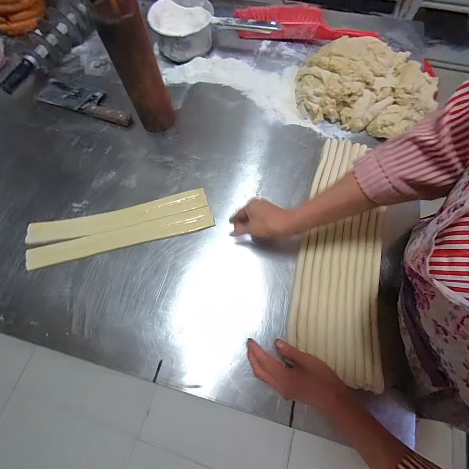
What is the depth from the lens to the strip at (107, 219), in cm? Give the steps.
Edge pixels: (25, 236), (207, 198)
Actual span parallel to the image plane ≈ 38.5 cm
Span in pixels = sqrt((207 - 25)^2 + (236 - 198)^2) = 186 px
Focal length ≈ 260 px
Depth = focal length * actual span / span in pixels = 260 * 38.5 / 186 = 53.8 cm
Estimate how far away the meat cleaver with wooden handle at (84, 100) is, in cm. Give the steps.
Edge pixels: (40, 90), (132, 118)
Actual span parallel to the image plane ≈ 24.5 cm
Span in pixels = sqrt((132 - 40)^2 + (118 - 90)^2) = 96 px
Depth = focal length * actual span / span in pixels = 260 * 24.5 / 96 = 66.4 cm
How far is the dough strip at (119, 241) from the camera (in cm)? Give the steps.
Edge pixels: (26, 260), (213, 216)
Actual span parallel to the image plane ≈ 38.9 cm
Span in pixels = sqrt((213 - 26)^2 + (260 - 216)^2) = 192 px
Depth = focal length * actual span / span in pixels = 260 * 38.9 / 192 = 52.7 cm
